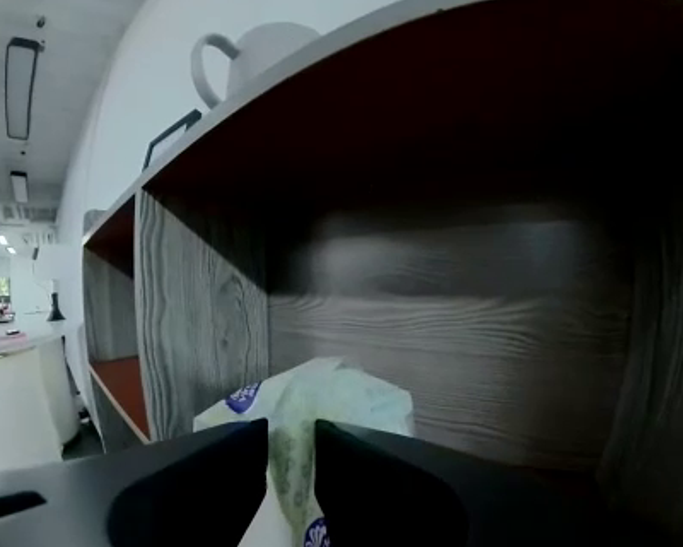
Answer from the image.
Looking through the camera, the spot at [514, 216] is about 0.161 m away.
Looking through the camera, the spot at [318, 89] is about 0.092 m away.
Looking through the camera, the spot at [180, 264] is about 0.177 m away.
